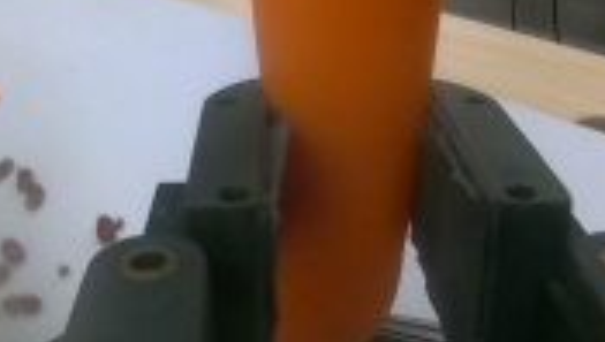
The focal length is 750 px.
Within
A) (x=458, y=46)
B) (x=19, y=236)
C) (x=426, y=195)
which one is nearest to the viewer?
(x=426, y=195)

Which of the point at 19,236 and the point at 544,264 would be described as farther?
the point at 19,236

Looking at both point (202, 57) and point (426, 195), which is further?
point (202, 57)

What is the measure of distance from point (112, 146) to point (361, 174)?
0.310 metres

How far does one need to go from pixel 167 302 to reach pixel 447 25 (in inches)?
18.27

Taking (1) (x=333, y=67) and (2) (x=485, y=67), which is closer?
(1) (x=333, y=67)

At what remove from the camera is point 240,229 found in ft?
0.239

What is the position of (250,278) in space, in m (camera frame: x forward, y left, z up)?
(0.075, 0.005, -0.010)

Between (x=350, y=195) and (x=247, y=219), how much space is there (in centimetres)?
2.8

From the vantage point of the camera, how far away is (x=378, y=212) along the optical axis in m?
0.101

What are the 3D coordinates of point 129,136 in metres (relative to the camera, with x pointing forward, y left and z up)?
(0.394, 0.091, 0.019)

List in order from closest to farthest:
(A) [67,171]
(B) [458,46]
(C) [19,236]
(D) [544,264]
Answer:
(D) [544,264] → (C) [19,236] → (A) [67,171] → (B) [458,46]

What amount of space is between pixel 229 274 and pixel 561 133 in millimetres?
337

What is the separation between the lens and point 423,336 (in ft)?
0.965

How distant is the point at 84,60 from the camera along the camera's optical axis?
451 mm

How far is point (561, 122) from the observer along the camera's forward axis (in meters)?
0.388

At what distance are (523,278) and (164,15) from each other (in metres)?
0.440

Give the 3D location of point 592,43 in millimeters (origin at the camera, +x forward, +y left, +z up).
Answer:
(1577, -607, 270)

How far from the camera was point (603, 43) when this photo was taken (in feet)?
5.175

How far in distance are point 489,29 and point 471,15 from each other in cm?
129.5

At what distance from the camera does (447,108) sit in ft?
0.319

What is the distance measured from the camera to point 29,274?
0.324 meters

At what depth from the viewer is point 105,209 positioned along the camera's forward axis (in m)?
0.352
